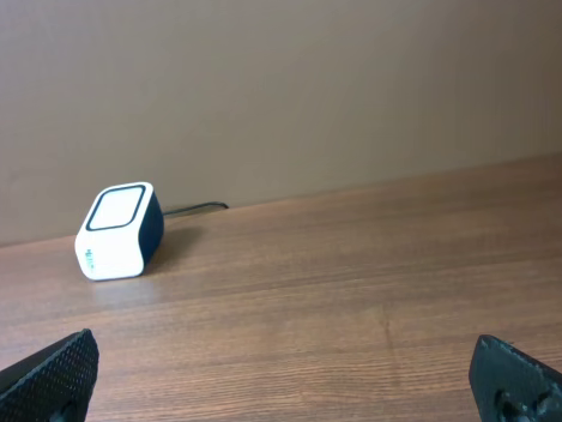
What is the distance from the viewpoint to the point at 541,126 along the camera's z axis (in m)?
0.578

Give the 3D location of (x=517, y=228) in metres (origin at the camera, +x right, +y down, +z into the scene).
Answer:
(0.271, 0.020, 0.441)

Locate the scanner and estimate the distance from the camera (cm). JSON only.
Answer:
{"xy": [121, 230], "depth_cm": 49.4}

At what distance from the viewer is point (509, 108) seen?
56.7cm

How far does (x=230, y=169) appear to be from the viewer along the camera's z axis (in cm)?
62.1

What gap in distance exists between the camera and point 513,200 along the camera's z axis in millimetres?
497

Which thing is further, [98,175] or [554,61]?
[98,175]

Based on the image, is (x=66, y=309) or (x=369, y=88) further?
(x=369, y=88)

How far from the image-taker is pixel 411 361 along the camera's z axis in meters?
0.306

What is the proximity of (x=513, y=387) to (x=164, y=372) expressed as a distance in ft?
1.076

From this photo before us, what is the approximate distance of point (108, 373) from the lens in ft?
1.181

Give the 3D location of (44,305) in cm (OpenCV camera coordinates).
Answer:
(-29.7, 11.8, 48.9)

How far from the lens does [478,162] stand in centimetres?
60.6

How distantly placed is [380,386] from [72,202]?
1.896 ft

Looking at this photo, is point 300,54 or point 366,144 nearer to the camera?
point 300,54

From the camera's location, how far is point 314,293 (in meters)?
0.409

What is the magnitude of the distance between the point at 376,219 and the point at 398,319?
19.3 cm

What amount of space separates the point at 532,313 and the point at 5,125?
0.724 m
